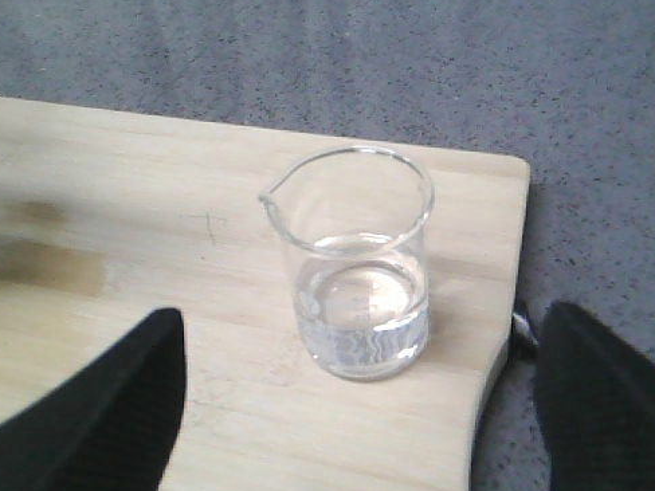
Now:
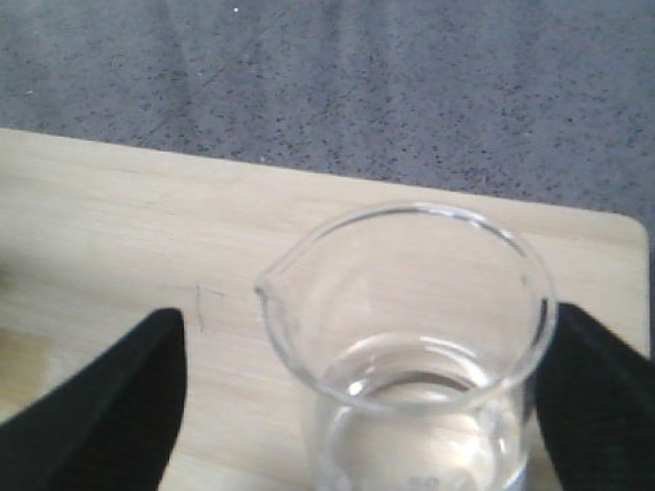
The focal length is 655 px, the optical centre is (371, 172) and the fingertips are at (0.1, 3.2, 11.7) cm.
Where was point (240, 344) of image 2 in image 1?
[242, 251]
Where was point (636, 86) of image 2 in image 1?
[545, 56]
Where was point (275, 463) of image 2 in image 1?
[270, 321]
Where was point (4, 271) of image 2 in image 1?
[59, 209]
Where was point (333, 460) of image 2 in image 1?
[309, 295]
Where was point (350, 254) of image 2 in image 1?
[318, 179]
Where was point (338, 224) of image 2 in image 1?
[309, 159]
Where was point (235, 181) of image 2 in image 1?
[228, 139]
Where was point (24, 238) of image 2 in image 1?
[69, 185]
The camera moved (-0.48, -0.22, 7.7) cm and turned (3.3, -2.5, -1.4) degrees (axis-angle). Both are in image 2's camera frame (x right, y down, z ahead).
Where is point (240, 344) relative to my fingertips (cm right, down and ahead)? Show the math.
Match in image 1: (242, 251)
Lens distortion: small
Without the rotation = (242, 251) rotated by (-3.3, 2.5, 1.4) degrees = (268, 286)
Shift in y = 286 - 344 = -58 px
Pixels from centre = 286 - 172 = 114 px
Depth = (focal length × move down - pixels from centre × move ahead) / shift = (655 × (-0.22) - 114 × 7.7) / (-58) = (-144.1 - 877.8) / (-58) = -1021.9 / (-58) = 17.6 cm
Right of the camera = (x - centre x) × depth / focal length = (240 - 371) × 17.6 / 655 = -3.5 cm
Down from the camera = (y - centre y) × depth / focal length = (344 - 172) × 17.6 / 655 = 4.6 cm
Offset = (right, down, depth) - fingertips = (-3.5, 4.6, 17.6) - (0.1, 3.2, 11.7) = (-3.6, 1.4, 5.9) cm
Would the fingertips close on that exact spot? no
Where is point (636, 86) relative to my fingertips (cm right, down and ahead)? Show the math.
Match in image 1: (545, 56)
Lens distortion: small
Without the rotation = (545, 56) rotated by (-3.3, 2.5, 1.4) degrees = (577, 98)
Shift in x = 577 - 636 = -59 px
Pixels from centre = 577 - 371 = 206 px
Depth = (focal length × move right - pixels from centre × move ahead) / shift = (655 × (-0.48) - 206 × 7.7) / (-59) = (-314.4 - 1586.2) / (-59) = -1900.6 / (-59) = 32.2 cm
Right of the camera = (x - centre x) × depth / focal length = (636 - 371) × 32.2 / 655 = 13.0 cm
Down from the camera = (y - centre y) × depth / focal length = (86 - 172) × 32.2 / 655 = -4.2 cm
Offset = (right, down, depth) - fingertips = (13.0, -4.2, 32.2) - (0.1, 3.2, 11.7) = (12.9, -7.4, 20.5) cm
Would the fingertips close on that exact spot? no
